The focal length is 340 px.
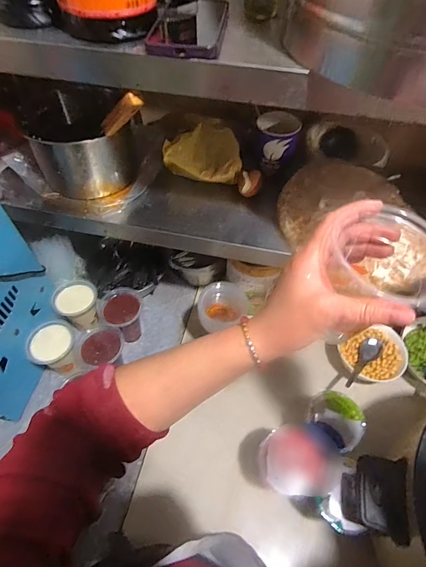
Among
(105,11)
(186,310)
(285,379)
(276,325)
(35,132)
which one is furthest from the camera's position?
(186,310)

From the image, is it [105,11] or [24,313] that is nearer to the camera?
[105,11]

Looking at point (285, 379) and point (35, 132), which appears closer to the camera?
point (35, 132)

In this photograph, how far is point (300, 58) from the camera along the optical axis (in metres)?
0.378

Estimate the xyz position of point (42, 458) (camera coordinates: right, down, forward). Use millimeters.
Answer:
(-138, 143, 278)

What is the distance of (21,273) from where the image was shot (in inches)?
24.37

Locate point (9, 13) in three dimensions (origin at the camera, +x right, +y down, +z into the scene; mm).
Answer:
(-240, -319, 404)

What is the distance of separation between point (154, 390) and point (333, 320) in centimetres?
16.9

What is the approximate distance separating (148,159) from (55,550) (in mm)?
619

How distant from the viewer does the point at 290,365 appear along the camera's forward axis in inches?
28.11

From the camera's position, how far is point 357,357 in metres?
0.726

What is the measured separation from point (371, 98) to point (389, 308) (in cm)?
25.4

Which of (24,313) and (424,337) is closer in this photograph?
(24,313)

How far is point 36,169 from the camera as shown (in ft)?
2.132

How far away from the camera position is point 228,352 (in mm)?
298

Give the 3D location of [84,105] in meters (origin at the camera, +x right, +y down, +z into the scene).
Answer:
(-0.248, -0.346, 0.663)

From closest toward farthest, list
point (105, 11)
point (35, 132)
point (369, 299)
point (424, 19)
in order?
point (369, 299), point (424, 19), point (105, 11), point (35, 132)

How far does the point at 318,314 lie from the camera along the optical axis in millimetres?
260

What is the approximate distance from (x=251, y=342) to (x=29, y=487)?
20.2 cm

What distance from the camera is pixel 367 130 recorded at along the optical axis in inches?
26.66

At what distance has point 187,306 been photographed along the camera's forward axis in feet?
2.778

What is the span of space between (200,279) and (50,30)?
0.548 m

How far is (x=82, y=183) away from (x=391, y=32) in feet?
1.662
